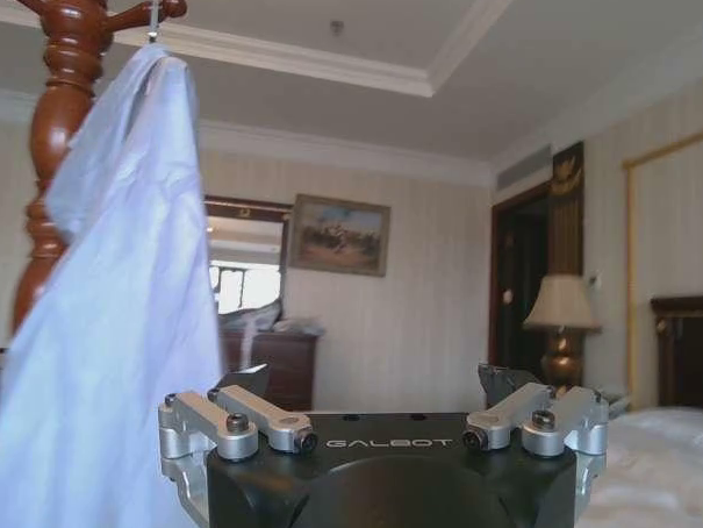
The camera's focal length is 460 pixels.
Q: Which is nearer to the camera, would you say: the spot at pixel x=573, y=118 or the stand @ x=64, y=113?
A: the stand @ x=64, y=113
